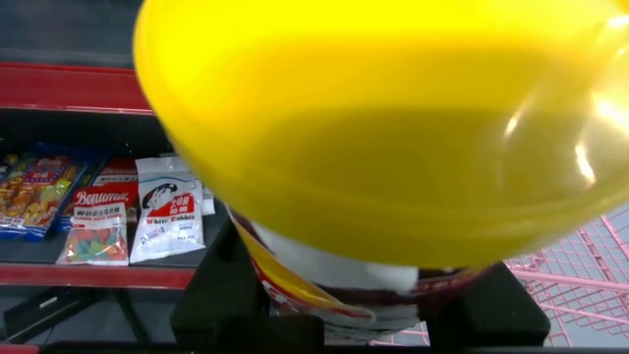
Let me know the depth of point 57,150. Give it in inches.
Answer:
28.4 in
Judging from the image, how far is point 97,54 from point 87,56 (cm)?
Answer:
0.8 cm
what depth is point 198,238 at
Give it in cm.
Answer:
61.7 cm
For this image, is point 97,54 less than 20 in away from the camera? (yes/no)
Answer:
yes
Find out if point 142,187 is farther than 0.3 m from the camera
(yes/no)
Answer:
yes
